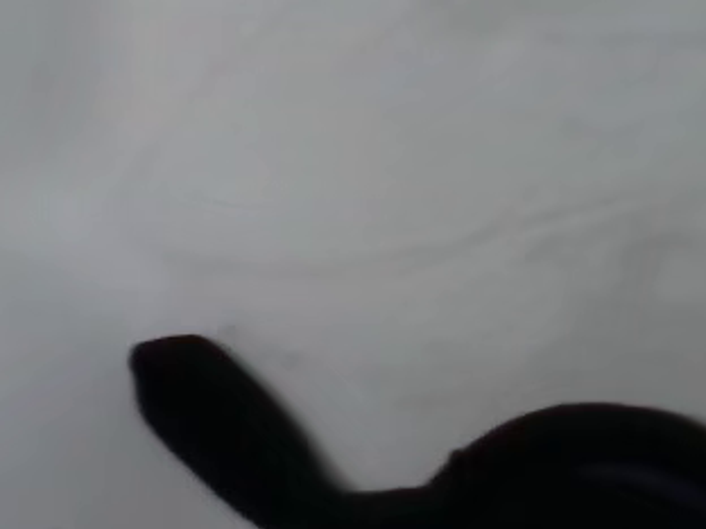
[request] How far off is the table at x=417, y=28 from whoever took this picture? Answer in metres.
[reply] 0.216 m
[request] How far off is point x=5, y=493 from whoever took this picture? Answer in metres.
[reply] 0.215 m
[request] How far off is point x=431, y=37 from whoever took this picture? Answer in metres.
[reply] 0.215 m
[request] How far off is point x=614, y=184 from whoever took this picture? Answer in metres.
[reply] 0.206 m
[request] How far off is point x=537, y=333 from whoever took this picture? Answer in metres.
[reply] 0.204 m
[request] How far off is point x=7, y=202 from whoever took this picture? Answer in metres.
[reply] 0.224 m
